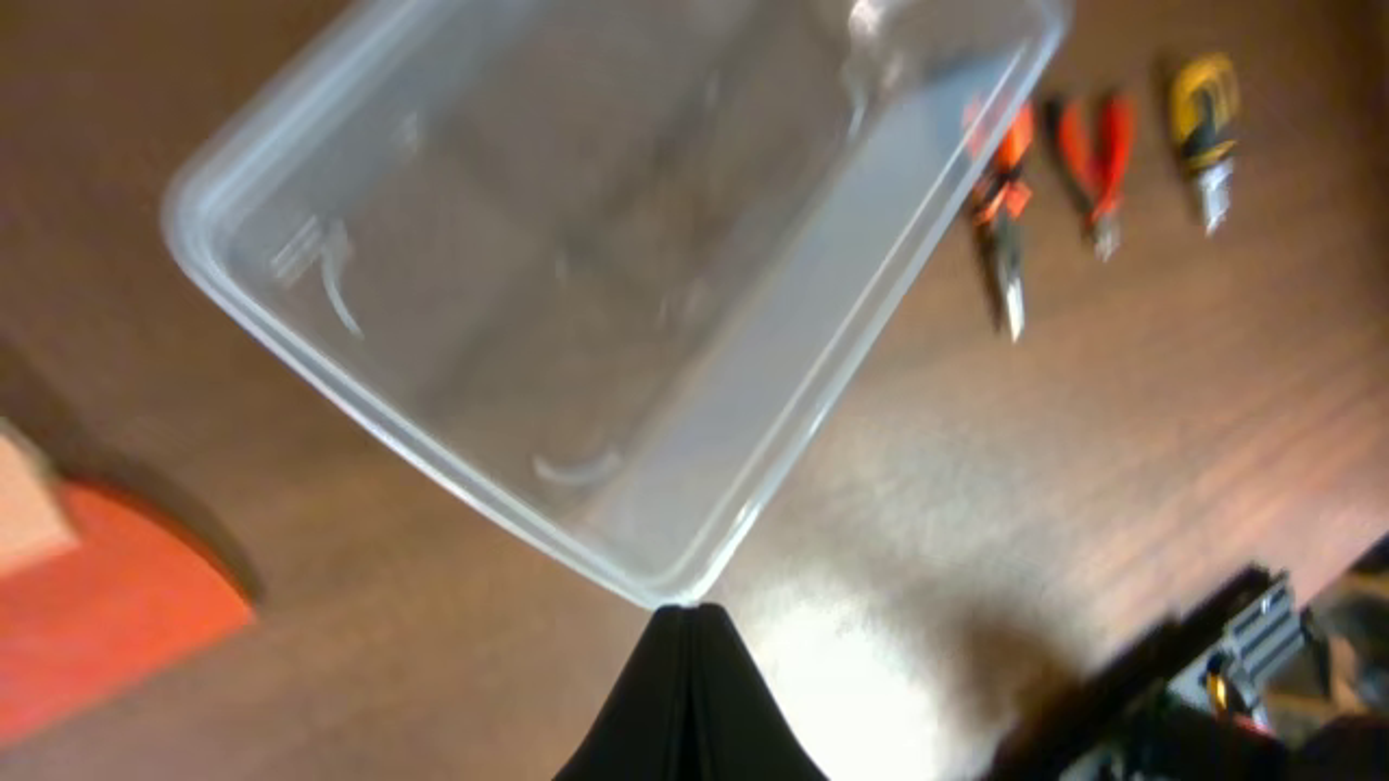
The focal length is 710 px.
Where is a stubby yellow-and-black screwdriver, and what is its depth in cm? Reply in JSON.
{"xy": [1203, 111], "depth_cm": 49.5}
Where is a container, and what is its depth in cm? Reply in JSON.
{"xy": [567, 218], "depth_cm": 31.5}
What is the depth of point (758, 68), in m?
0.359
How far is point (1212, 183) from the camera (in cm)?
51.0
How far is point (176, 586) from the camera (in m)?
0.245
